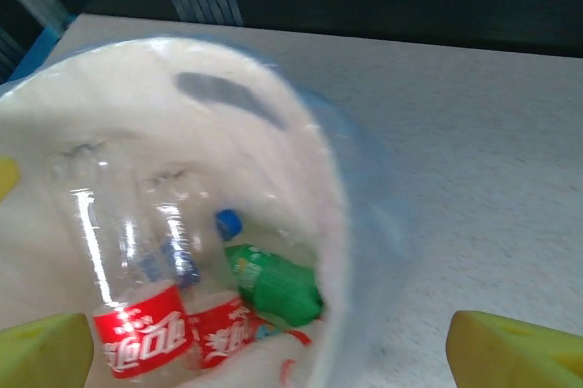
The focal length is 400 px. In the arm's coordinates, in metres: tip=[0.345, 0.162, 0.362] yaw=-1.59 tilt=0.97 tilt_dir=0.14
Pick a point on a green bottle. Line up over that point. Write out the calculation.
Green bottle: at (276, 287)
Where the gripper would land: (345, 382)
Offset right in the image: about -0.059 m
Offset up in the image: about 0.086 m
Image right, in the arm's axes = (cos(yaw), sin(yaw)) = (cos(-1.59), sin(-1.59)) = (-0.019, -1.000)
Image up, in the arm's axes = (-sin(yaw), cos(yaw)) = (1.000, -0.019)
Move = offset right * image right + offset up * image up = -0.059 * (-0.019, -1.000) + 0.086 * (1.000, -0.019) = (0.087, 0.057) m
Target = tip + move = (0.345, 0.162) + (0.087, 0.057) = (0.432, 0.219) m
Distance to move = sqrt(0.087^2 + 0.057^2) = 0.104 m
Lined up before moving (within 0.02 m)? 0.104 >= 0.02, so no
